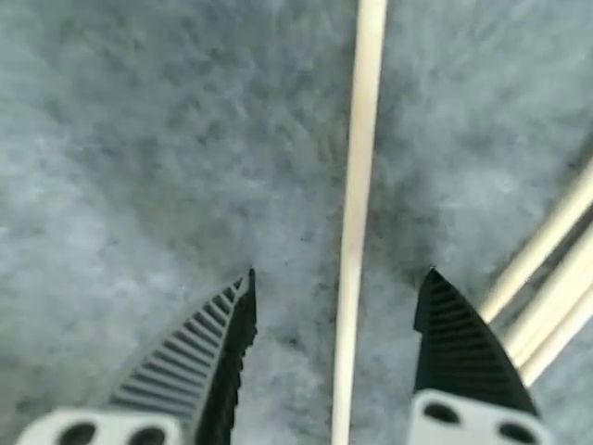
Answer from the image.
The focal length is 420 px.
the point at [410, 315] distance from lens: 13 centimeters
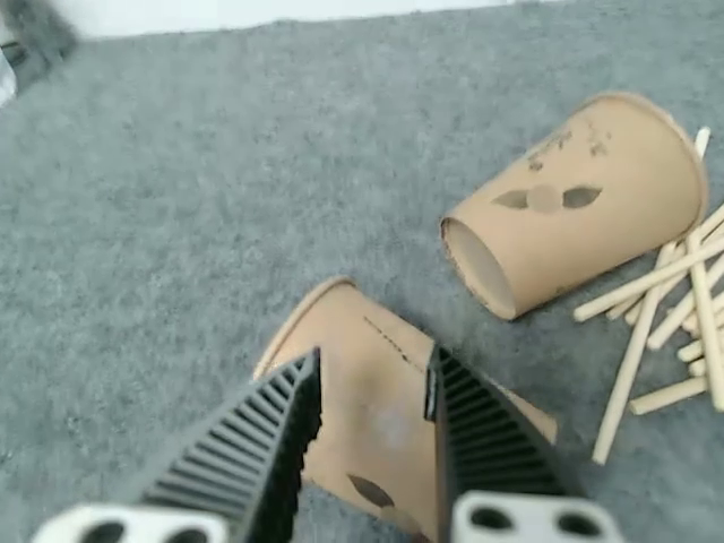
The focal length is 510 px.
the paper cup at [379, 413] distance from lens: 15 centimeters
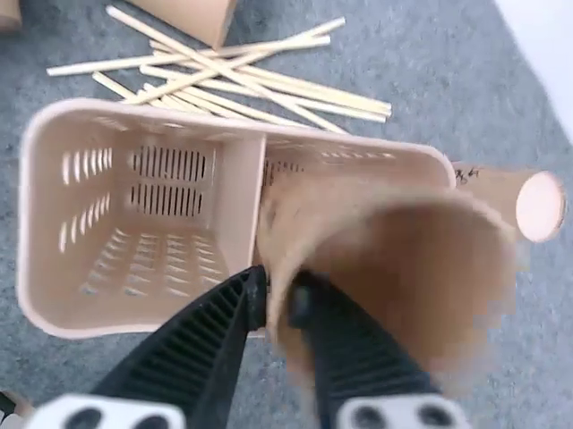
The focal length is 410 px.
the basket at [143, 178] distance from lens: 29 centimeters
